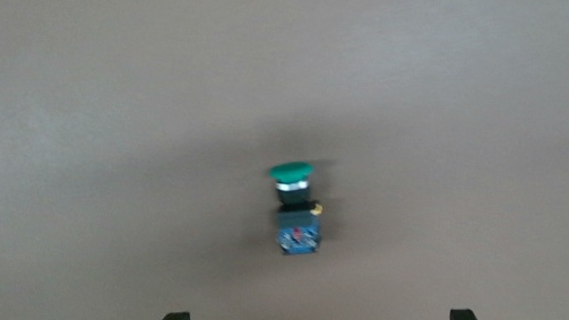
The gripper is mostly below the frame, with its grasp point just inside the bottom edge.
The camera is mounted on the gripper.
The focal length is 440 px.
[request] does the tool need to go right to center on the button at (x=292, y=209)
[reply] No.
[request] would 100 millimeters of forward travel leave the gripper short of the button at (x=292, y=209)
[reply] Yes.
